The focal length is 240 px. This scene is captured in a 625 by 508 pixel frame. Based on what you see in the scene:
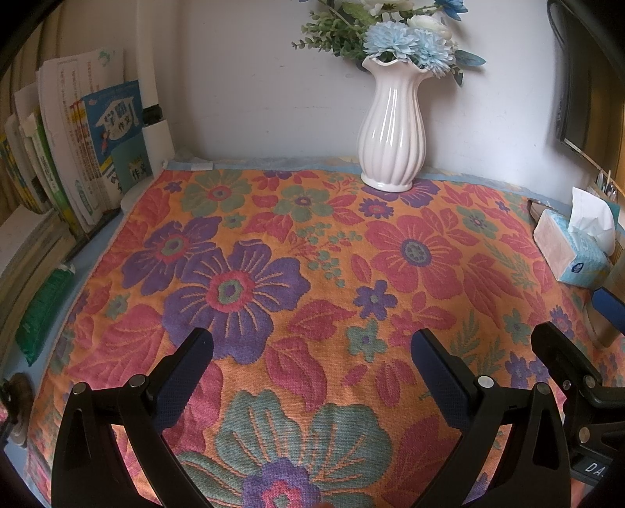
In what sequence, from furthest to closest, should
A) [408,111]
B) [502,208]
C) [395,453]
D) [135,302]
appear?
[502,208]
[408,111]
[135,302]
[395,453]

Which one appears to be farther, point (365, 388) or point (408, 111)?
point (408, 111)

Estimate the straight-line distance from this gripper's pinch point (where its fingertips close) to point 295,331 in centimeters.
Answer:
2.0

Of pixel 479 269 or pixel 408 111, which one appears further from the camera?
pixel 408 111

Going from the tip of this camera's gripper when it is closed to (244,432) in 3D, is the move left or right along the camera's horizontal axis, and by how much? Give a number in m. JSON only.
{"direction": "left", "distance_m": 0.034}

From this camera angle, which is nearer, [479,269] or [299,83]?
[479,269]

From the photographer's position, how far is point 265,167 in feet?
1.058

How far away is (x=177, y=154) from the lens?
1.120 ft

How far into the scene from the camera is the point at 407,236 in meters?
0.215

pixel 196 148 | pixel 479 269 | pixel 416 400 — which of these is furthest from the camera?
pixel 196 148

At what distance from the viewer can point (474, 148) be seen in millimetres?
324

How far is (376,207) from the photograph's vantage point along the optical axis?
0.250 m

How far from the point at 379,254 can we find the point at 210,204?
0.637 feet

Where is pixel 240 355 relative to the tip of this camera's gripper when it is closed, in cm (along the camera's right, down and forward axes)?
(-4.2, 2.2, 0.2)

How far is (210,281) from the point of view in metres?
0.175

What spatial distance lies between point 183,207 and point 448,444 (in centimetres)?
32.7

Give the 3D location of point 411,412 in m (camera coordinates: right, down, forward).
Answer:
(0.056, 0.083, 0.104)

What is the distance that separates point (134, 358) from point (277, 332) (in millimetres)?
104

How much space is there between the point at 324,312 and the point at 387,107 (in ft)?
0.730

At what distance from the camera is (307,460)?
8.9 centimetres

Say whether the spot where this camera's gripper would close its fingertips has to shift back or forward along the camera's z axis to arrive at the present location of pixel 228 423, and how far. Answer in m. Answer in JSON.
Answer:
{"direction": "back", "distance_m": 0.029}

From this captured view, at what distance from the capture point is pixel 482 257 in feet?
0.636

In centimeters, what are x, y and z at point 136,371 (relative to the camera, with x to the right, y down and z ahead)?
(-11.4, 7.3, 11.6)

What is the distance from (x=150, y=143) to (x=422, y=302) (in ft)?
1.347

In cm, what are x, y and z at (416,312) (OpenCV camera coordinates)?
(7.4, 3.6, 15.4)

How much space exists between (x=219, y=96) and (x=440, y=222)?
1.193ft

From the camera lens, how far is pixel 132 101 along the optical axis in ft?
0.839
